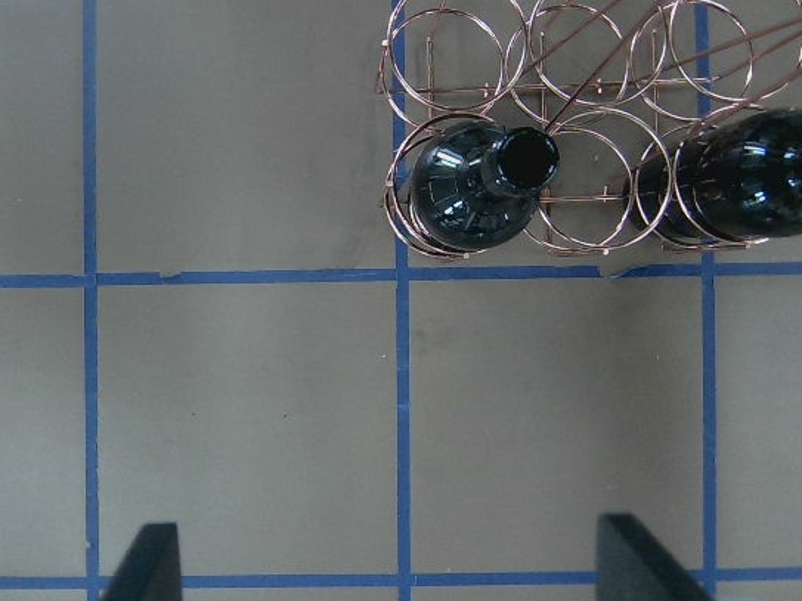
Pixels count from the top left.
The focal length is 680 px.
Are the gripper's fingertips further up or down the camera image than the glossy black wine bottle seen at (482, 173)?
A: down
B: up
A
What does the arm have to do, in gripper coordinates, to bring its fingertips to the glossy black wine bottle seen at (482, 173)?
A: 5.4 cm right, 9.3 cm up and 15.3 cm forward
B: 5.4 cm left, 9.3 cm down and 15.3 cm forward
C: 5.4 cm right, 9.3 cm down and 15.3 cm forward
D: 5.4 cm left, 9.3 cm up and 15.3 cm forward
A
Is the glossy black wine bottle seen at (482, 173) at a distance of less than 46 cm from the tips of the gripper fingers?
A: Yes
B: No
A
